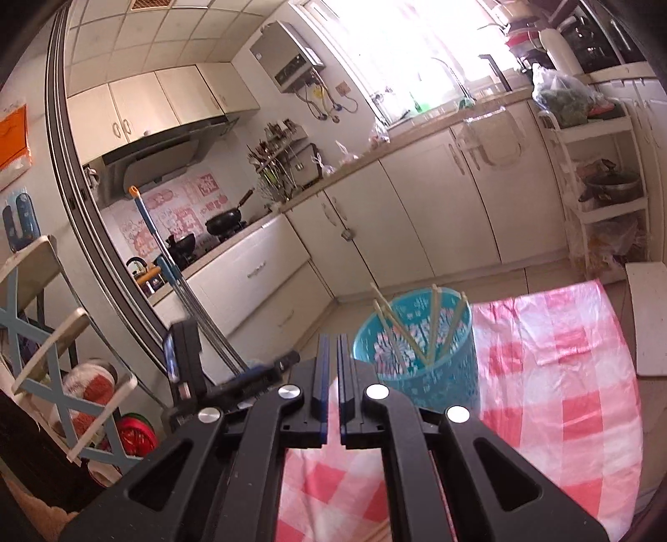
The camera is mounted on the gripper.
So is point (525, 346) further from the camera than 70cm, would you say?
No.
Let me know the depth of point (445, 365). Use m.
0.191m.
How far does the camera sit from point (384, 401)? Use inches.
2.8in.
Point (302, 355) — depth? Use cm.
146.6cm.
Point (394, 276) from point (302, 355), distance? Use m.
0.704m.
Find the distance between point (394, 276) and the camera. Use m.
1.423m.
